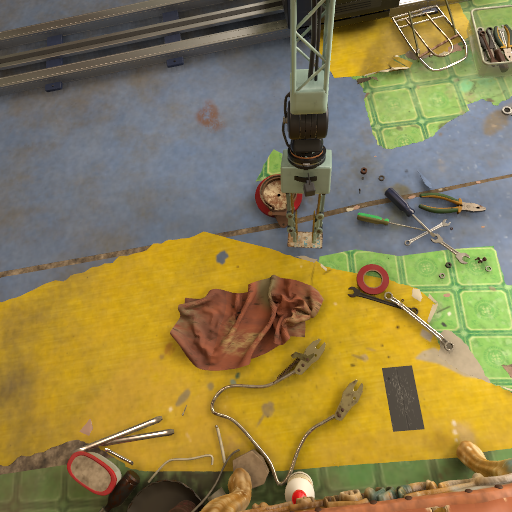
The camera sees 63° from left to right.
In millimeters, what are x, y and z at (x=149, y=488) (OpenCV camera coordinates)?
(-261, 570, 1031)

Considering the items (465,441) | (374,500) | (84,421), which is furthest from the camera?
(84,421)

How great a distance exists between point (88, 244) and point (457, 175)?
1.123m

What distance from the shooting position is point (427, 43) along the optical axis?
1399 mm

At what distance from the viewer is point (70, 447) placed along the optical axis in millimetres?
1099

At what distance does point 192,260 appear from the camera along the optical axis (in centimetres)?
123.3

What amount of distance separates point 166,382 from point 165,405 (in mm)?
58

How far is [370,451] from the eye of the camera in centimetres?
101.7

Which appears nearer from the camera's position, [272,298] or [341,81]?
[272,298]

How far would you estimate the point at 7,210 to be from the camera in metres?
1.364

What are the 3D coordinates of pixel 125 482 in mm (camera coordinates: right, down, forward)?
(-315, 547, 1016)

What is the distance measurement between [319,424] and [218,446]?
10.24 inches

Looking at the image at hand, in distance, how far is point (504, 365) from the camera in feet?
3.442

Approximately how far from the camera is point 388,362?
42.51 inches

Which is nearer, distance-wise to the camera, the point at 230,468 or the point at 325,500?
the point at 325,500

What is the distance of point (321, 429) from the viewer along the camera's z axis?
1045 millimetres

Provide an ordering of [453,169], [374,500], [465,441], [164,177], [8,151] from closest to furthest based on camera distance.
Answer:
1. [374,500]
2. [465,441]
3. [453,169]
4. [164,177]
5. [8,151]

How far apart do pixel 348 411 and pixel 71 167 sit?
1134 mm

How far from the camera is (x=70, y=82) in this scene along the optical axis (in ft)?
4.975

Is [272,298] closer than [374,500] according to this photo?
No

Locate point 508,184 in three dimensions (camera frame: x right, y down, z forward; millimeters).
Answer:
(723, -205, 1205)

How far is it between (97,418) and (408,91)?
4.391ft

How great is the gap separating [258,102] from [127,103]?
1.500 ft
